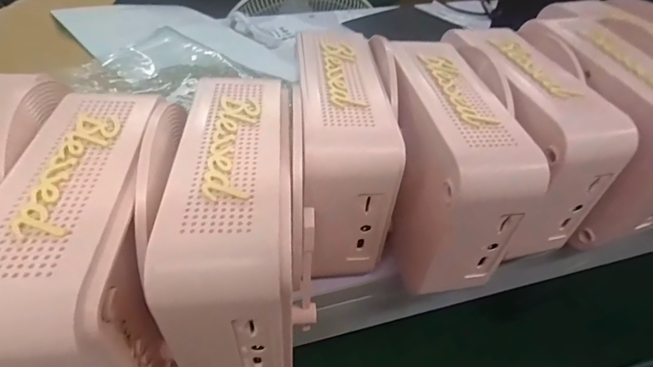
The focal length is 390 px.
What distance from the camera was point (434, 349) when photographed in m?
0.742

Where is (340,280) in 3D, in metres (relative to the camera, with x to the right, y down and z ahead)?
(0.008, 0.057, 0.229)

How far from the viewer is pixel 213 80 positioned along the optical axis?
0.192m

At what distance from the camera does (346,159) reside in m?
0.165

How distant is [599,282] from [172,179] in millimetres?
814

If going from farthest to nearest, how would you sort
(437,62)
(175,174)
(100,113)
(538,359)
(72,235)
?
(538,359)
(437,62)
(100,113)
(175,174)
(72,235)

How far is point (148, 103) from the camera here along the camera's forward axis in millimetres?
179

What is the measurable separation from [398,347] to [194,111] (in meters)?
0.729

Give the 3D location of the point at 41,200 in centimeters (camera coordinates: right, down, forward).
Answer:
(-9.5, 0.5, 13.0)

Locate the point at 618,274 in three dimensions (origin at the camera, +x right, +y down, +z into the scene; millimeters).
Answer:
(508, 158, 681)

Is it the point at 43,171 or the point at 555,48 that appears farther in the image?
the point at 555,48

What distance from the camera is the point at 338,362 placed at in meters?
0.803

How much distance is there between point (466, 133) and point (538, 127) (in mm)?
44

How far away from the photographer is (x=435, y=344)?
2.439 feet

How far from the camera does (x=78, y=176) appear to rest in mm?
140

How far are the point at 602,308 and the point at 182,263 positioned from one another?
2.738ft

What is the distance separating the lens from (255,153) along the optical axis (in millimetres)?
155

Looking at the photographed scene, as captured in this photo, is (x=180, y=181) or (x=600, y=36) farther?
(x=600, y=36)

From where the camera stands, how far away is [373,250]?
20.4cm

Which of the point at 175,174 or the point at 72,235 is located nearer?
the point at 72,235

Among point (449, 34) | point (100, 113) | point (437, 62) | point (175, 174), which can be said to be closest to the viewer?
point (175, 174)

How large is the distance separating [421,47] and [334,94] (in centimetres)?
7.5

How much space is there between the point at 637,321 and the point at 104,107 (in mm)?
860
